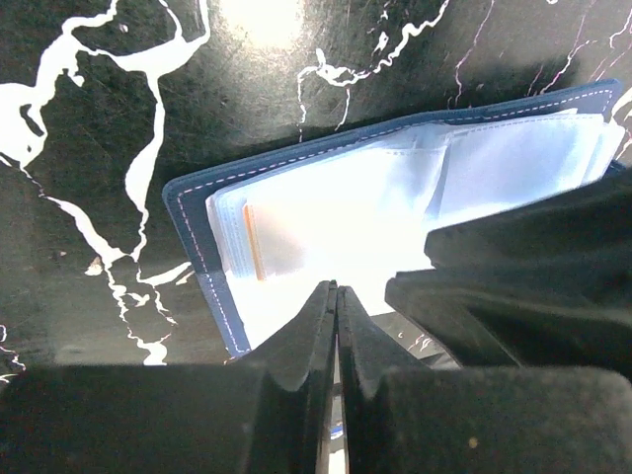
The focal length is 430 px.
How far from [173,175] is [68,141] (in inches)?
1.01

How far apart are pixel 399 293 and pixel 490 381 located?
0.105m

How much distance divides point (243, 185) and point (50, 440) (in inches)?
3.86

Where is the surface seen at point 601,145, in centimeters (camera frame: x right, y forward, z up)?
(10.8, 15.5, 3.5)

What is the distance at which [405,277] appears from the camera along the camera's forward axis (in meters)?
0.135

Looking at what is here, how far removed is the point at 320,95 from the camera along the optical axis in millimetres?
118

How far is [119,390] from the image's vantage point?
0.108 feet

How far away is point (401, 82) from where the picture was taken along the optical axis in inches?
4.88

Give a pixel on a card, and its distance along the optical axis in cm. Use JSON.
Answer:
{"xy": [264, 242], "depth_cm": 14.3}

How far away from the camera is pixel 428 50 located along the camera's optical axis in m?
0.119

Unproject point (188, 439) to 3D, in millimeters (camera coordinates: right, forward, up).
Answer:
(-9, 30, -14)

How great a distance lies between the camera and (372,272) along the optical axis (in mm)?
170

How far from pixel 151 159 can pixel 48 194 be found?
0.026m

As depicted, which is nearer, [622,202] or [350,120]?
[622,202]

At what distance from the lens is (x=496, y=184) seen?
0.491ft

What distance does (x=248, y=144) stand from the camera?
4.76 inches

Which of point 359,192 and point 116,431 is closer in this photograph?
point 116,431

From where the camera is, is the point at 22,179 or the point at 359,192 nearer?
the point at 22,179
